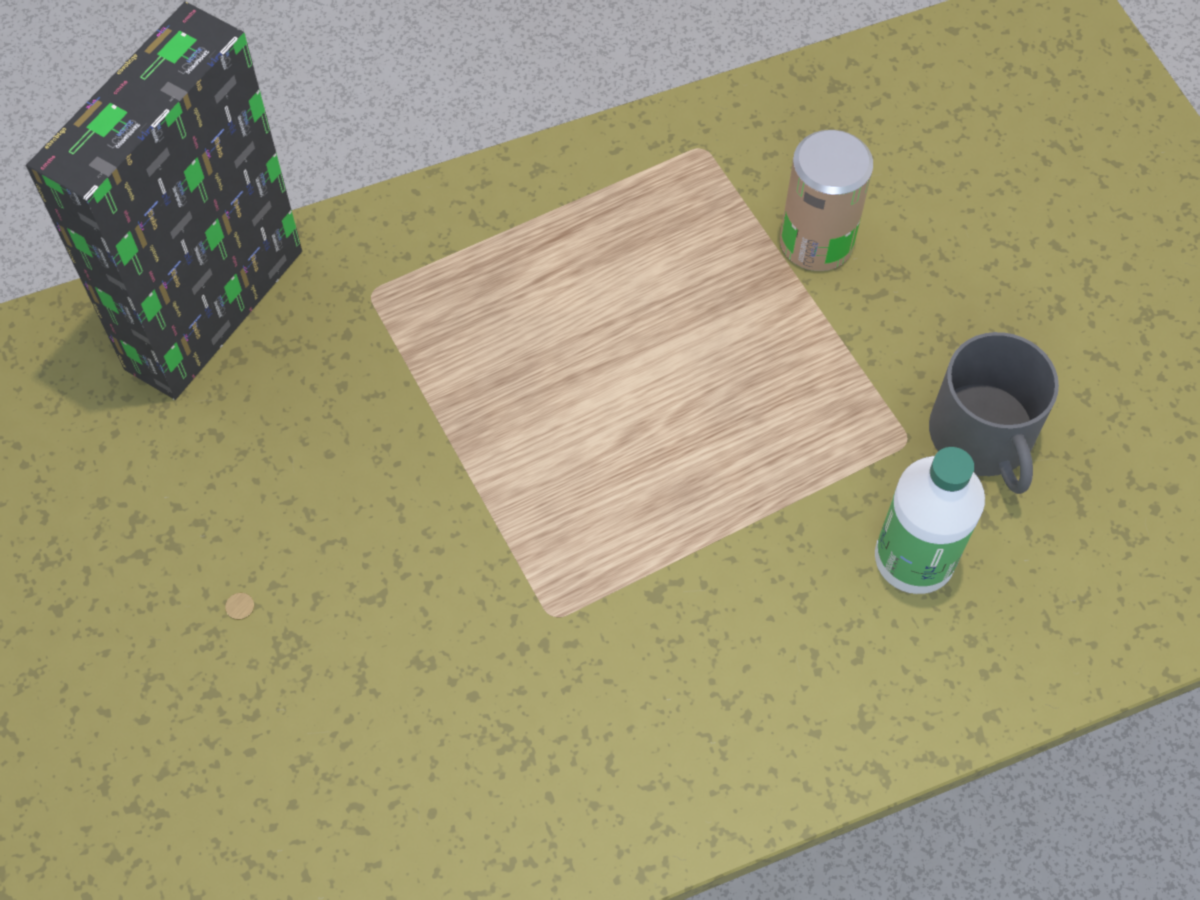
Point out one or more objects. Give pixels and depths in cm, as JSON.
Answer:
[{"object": "mug", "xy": [997, 395], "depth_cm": 144.2}, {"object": "can", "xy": [825, 199], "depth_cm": 140.5}]

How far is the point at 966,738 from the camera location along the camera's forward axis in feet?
4.29

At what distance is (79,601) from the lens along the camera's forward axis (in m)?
1.35

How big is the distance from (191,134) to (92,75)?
1391 mm

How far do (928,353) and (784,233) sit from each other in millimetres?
163

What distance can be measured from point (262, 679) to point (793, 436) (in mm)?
476

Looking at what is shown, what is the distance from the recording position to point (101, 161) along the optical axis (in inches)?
47.20

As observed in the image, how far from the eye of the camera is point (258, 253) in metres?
1.44

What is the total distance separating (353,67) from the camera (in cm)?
254.4

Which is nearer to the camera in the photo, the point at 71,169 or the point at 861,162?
the point at 71,169

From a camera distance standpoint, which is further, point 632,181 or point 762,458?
point 632,181

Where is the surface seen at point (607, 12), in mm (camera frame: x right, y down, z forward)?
(11, -667, 2596)

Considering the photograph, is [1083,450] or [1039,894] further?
[1039,894]

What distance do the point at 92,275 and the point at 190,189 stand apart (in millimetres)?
101

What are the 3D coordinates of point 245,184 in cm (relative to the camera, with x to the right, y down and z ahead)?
(-28.4, -21.3, 136.4)

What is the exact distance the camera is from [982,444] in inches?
53.76

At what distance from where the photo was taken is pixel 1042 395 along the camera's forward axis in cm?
139.1

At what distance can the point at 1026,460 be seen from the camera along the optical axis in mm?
1337
